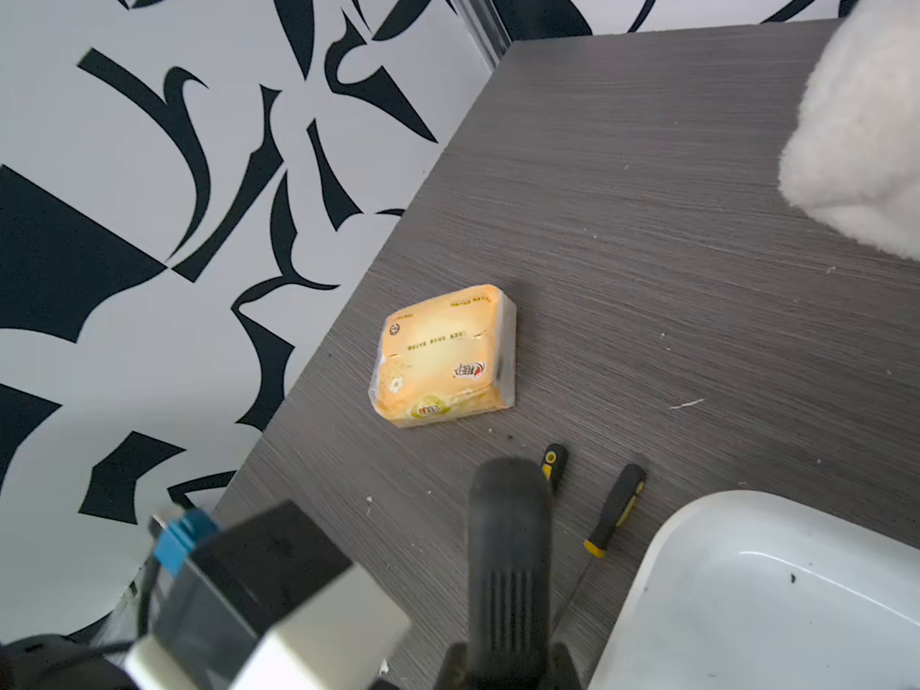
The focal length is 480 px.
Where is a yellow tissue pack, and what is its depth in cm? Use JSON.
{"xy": [444, 363], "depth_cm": 41.1}
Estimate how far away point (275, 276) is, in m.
0.589
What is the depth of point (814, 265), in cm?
32.6
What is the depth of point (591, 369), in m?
0.387
